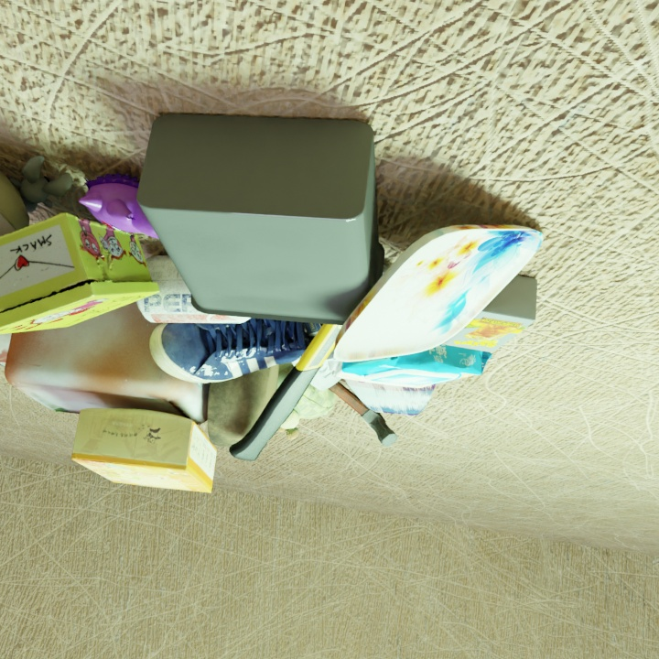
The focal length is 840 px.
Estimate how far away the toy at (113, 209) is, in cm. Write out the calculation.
Edge pixels: (79, 202), (155, 231)
Physical span ≈ 7.7 cm
Span in the image = √((155 − 79)² + (231 − 202)²) = 81 px
Distance = focal length × physical span ÷ span in the image = 840 × 7.7 ÷ 81 = 79.9 cm
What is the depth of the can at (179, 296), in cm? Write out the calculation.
Edge pixels: (150, 257), (238, 323)
Physical span ≈ 12.6 cm
Span in the image = √((238 − 150)² + (323 − 257)²) = 110 px
Distance = focal length × physical span ÷ span in the image = 840 × 12.6 ÷ 110 = 96.2 cm
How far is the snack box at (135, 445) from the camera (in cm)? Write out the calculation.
Edge pixels: (73, 440), (215, 457)
Physical span ≈ 18.6 cm
Span in the image = √((215 − 73)² + (457 − 440)²) = 143 px
Distance = focal length × physical span ÷ span in the image = 840 × 18.6 ÷ 143 = 109.3 cm
